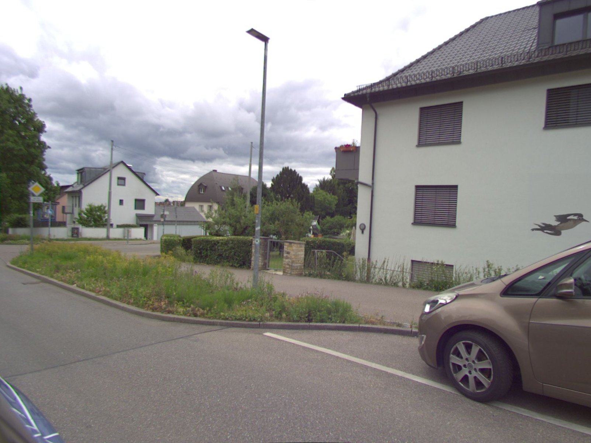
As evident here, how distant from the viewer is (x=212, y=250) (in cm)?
1598

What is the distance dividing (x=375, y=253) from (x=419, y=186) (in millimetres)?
3051

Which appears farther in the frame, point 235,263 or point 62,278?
point 235,263

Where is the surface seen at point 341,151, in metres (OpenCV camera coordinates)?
(1.97, -2.91, 15.66)

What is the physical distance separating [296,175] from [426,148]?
51962 millimetres

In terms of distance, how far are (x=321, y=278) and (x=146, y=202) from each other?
131ft

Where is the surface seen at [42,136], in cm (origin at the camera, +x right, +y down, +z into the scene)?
(-2412, -791, 3647)

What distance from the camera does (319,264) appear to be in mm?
14440

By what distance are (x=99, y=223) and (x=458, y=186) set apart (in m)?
36.8

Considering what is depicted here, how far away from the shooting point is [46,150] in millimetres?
37325

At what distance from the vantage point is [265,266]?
13.7 metres

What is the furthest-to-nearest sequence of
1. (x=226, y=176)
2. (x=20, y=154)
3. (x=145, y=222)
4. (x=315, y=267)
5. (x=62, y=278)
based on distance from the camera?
(x=226, y=176) > (x=145, y=222) > (x=20, y=154) > (x=315, y=267) > (x=62, y=278)

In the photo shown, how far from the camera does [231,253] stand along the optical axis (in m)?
14.9

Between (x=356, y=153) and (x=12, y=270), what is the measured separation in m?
13.7

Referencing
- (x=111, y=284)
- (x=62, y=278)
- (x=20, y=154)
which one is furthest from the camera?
(x=20, y=154)

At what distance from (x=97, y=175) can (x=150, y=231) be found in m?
9.03

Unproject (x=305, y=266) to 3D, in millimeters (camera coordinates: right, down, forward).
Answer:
(349, 1463, 12303)

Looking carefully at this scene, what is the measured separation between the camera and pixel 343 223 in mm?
43092

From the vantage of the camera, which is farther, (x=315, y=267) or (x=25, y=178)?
(x=25, y=178)

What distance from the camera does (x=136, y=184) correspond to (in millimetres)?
45860

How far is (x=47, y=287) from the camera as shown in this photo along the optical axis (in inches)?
409

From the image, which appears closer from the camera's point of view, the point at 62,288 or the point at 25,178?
the point at 62,288

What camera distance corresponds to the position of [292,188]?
207ft
